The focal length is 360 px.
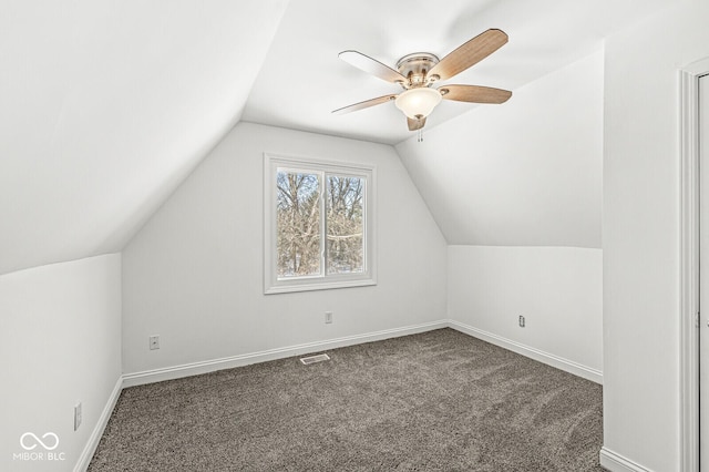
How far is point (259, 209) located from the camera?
3436mm

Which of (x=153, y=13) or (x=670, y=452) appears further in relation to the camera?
(x=670, y=452)

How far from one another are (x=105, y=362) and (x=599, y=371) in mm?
3700

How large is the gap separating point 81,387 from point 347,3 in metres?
2.32

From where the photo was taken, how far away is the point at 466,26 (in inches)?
73.5

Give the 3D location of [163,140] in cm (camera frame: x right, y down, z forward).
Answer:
(-82, -41, 153)

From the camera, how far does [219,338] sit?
326cm

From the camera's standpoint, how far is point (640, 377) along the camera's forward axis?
1.76 m

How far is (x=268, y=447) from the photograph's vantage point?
2.09 metres

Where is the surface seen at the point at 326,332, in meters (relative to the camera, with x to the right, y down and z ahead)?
(-0.30, 1.03, 3.79)

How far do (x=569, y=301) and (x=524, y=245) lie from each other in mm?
675

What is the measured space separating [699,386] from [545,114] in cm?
181

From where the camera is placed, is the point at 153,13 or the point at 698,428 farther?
the point at 698,428

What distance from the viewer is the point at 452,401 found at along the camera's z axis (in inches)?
103

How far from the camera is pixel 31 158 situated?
2.45 ft

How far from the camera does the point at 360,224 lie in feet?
13.4

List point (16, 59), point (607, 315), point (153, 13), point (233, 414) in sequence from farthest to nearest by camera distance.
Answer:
point (233, 414) > point (607, 315) > point (153, 13) > point (16, 59)

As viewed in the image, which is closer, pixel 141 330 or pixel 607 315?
pixel 607 315

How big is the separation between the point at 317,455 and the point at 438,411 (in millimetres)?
913

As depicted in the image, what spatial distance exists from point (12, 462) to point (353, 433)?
161 centimetres

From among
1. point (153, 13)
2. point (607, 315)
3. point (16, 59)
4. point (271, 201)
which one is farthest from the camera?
point (271, 201)

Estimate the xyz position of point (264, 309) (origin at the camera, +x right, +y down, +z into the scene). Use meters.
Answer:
(-0.87, 0.71, 3.46)

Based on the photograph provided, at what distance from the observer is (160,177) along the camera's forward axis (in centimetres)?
205
